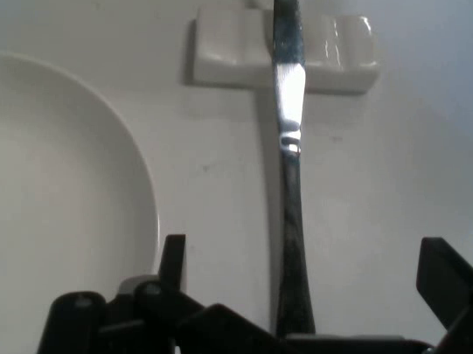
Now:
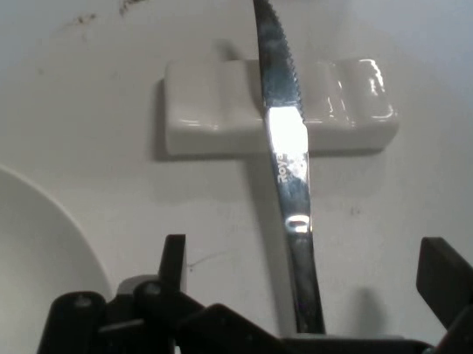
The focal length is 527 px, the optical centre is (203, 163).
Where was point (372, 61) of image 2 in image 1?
[365, 19]
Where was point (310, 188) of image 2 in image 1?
[304, 119]
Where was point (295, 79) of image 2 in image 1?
[300, 28]
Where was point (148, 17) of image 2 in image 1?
out of view
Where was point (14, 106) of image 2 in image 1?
[75, 31]
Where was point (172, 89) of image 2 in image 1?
[202, 28]
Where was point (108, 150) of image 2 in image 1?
[148, 73]
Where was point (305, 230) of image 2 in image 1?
[295, 149]
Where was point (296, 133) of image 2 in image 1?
[297, 72]
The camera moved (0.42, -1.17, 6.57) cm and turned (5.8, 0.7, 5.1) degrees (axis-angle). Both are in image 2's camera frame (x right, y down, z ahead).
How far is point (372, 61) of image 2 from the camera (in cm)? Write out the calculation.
In image 1: (365, 19)
Lens distortion: small
Corrected for the turn = (365, 19) rotated by (-5.8, -0.7, -5.1) degrees = (344, 62)
Parallax in x = 344 - 372 = -28 px
Pixels from centre = 344 - 203 = 141 px
Depth = (focal length * move right - pixels from centre * move ahead) / parallax = (527 * 0.42 - 141 * 6.57) / (-28) = (221.34 - 926.37) / (-28) = -705.03 / (-28) = 25.2 cm
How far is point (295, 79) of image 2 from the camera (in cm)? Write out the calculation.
In image 1: (300, 28)
Lens distortion: small
Corrected for the turn = (300, 28) rotated by (-5.8, -0.7, -5.1) degrees = (282, 76)
Parallax in x = 282 - 295 = -13 px
Pixels from centre = 282 - 203 = 79 px
Depth = (focal length * move right - pixels from centre * move ahead) / parallax = (527 * 0.42 - 79 * 6.57) / (-13) = (221.34 - 519.03) / (-13) = -297.69 / (-13) = 22.9 cm
